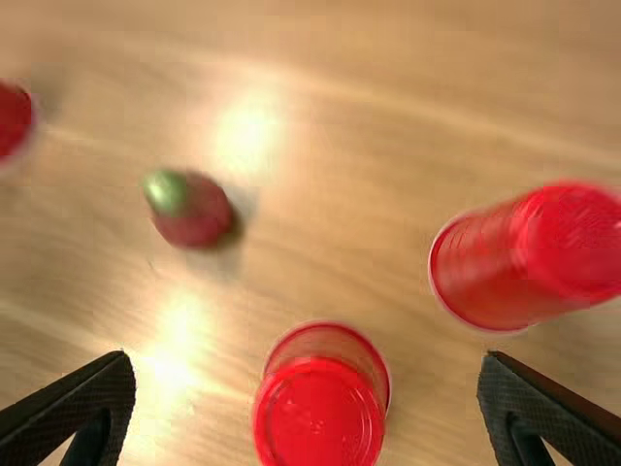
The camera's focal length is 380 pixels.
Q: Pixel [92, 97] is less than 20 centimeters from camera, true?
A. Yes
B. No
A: B. No
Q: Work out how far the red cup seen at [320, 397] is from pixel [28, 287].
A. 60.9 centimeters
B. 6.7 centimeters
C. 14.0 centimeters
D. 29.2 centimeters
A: D. 29.2 centimeters
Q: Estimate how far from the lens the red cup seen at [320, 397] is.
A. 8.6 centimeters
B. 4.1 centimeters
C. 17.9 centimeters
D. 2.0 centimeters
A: C. 17.9 centimeters
